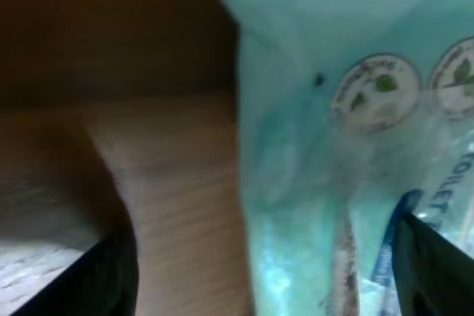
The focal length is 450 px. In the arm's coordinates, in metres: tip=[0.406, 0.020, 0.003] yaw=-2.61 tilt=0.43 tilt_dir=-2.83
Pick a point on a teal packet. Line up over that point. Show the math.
Teal packet: at (431, 25)
Where the gripper would land: (226, 216)
Error right in the image ≈ 0.045 m
Error up in the image ≈ 0.042 m
Image right, in the arm's axes = (cos(yaw), sin(yaw)) = (cos(-2.61), sin(-2.61)) = (-0.862, -0.507)
Image up, in the arm's axes = (-sin(yaw), cos(yaw)) = (0.507, -0.862)
Move = error right × image right + error up × image up = 0.045 × (-0.862, -0.507) + 0.042 × (0.507, -0.862) = (-0.017, -0.059) m
Goal = tip + move = (0.406, 0.020) + (-0.017, -0.059) = (0.389, -0.039) m
Length of the move = √((-0.017)² + (-0.059)²) = 0.061 m
Lined up already (within 0.02 m)? 0.061 ≥ 0.02, so no
